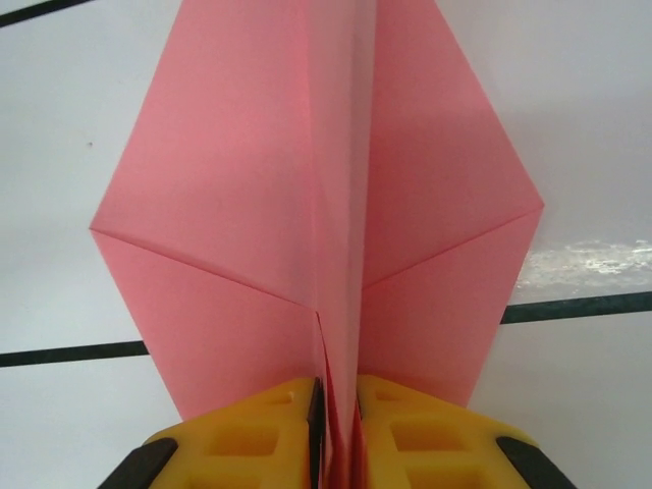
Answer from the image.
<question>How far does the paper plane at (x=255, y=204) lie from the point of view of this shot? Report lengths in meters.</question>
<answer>0.101 m</answer>
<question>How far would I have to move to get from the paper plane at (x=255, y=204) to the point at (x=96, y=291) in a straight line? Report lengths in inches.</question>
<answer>2.1 in</answer>
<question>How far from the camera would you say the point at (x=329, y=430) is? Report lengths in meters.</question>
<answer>0.079 m</answer>
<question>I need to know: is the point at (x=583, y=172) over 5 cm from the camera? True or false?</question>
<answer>true</answer>
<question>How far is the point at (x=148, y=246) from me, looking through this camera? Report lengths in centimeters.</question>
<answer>10.7 cm</answer>
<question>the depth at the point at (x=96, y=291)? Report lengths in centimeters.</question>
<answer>11.1 cm</answer>
